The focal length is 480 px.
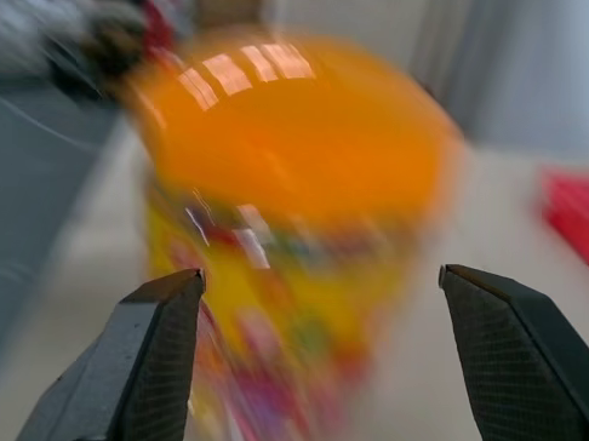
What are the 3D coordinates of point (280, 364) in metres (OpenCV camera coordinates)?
(-0.006, 0.062, 0.202)

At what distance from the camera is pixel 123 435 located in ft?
0.19

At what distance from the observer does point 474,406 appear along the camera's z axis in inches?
3.38

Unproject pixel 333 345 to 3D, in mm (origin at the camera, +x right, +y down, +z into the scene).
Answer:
(17, 53, 202)

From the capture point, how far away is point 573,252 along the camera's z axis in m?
0.51

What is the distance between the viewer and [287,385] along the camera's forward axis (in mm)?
212

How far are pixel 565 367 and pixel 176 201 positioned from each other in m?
0.14

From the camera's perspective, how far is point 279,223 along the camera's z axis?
16.1 cm

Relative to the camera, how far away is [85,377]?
0.06m

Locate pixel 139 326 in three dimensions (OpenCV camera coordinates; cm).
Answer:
(-2.3, 1.6, 7.0)

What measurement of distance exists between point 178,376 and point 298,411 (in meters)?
0.16

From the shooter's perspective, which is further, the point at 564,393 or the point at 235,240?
the point at 235,240

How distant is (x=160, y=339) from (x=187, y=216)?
105 mm

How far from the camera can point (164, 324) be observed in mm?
73

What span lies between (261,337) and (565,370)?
0.14 m

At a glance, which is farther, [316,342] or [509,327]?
[316,342]

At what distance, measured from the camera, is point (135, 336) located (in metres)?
0.07

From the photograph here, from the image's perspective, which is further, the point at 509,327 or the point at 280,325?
the point at 280,325

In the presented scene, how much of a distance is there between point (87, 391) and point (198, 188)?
11.0 cm

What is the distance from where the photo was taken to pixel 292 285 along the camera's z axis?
175 mm

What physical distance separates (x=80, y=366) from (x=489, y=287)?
66mm
